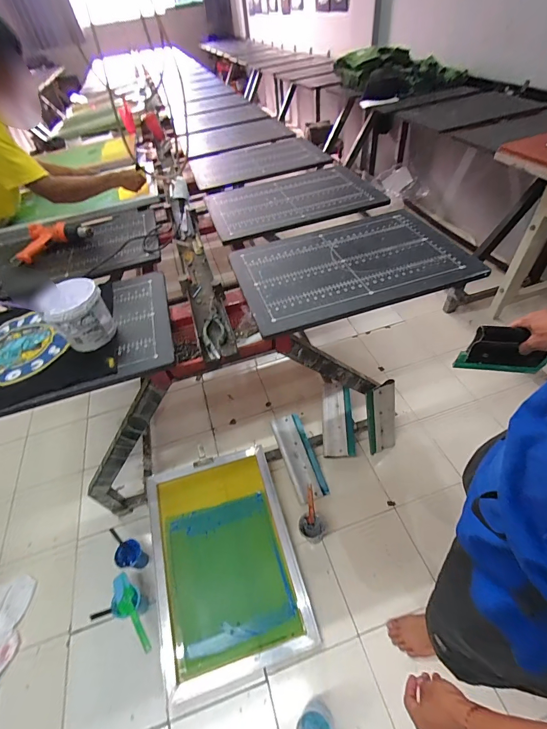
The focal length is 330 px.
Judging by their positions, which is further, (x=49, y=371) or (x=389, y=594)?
(x=389, y=594)

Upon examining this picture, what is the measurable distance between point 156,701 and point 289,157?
2.161 metres

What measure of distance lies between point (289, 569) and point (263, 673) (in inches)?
11.47

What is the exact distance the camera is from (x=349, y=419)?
1.510 meters

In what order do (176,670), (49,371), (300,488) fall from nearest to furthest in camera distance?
(49,371)
(176,670)
(300,488)

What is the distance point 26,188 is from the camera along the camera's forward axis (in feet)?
4.452

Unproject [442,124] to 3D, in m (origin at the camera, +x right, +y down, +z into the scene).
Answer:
(0.846, -1.204, 1.679)

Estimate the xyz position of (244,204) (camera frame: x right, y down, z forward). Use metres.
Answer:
(-0.113, -0.622, 1.295)

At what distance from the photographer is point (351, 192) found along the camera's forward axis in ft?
4.100

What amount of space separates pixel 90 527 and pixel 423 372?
5.711ft

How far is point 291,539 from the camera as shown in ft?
4.125

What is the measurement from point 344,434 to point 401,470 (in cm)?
28.3

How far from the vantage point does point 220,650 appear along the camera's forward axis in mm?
1036

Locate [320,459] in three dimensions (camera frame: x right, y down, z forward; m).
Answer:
(0.203, 0.410, 1.433)

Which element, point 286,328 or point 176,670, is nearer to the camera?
point 286,328

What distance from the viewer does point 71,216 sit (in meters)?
1.452

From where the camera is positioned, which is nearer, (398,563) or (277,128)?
(398,563)

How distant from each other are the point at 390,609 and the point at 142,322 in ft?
3.996

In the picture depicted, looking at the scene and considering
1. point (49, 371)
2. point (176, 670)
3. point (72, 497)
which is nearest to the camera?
point (49, 371)

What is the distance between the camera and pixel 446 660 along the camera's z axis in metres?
0.655

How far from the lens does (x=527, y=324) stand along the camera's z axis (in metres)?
0.609

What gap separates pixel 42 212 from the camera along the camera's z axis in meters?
1.453

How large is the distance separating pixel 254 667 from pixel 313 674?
0.182m
